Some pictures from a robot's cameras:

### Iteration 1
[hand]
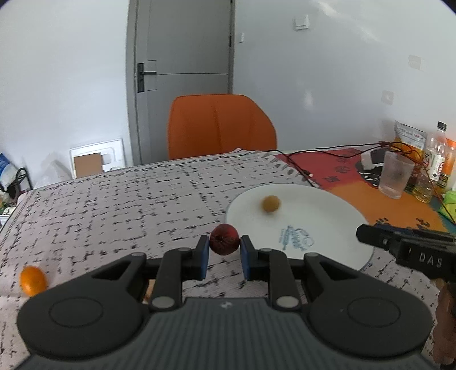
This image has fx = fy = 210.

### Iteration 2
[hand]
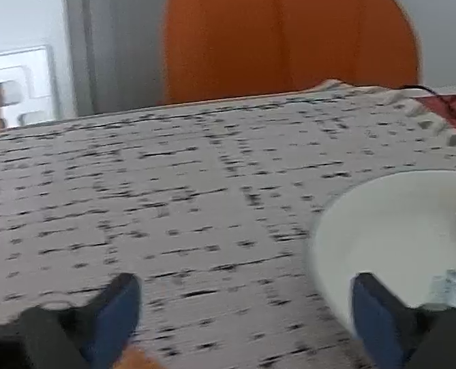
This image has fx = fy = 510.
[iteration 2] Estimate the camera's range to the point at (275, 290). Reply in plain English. Seen from the camera, the point at (275, 290) lies at a depth of 29.9 centimeters.
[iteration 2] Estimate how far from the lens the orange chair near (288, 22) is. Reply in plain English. The depth of the orange chair near (288, 22) is 84.4 centimeters.

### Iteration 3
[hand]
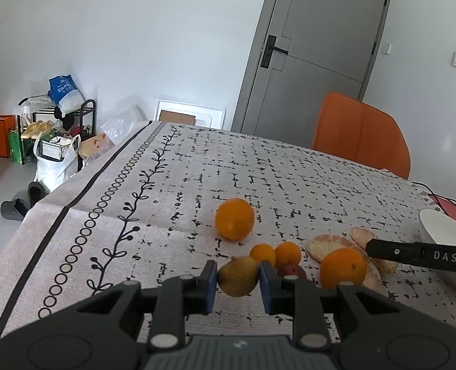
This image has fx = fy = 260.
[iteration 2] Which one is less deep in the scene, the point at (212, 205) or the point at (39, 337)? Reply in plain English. Of the point at (212, 205) and the point at (39, 337), the camera is closer to the point at (39, 337).
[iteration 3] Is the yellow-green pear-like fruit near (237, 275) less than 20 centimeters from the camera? Yes
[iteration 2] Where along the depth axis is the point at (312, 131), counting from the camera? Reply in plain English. The photo places the point at (312, 131) at a depth of 48.9 centimeters.
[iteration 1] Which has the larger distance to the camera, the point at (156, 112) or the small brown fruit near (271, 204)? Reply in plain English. Given the point at (156, 112) and the small brown fruit near (271, 204), the farther one from the lens is the point at (156, 112).
